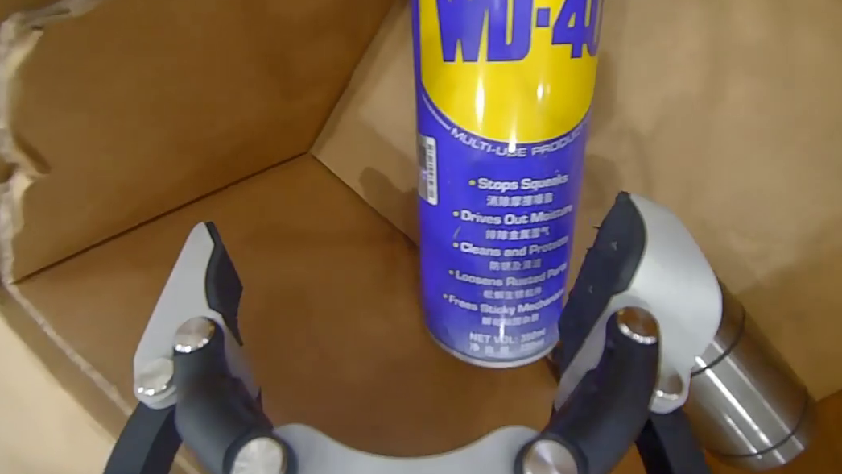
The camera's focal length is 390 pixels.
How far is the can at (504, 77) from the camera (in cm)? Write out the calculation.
Real span ≈ 5.9 cm
Opposite edges: (413, 67), (594, 88)
Span in pixels = sqrt((594 - 413)^2 + (88 - 67)^2) = 182 px
Distance from the camera = focal length * real span / span in pixels = 390 * 5.9 / 182 = 12.6 cm
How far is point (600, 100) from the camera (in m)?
0.158
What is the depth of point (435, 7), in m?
0.116
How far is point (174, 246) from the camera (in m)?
0.139
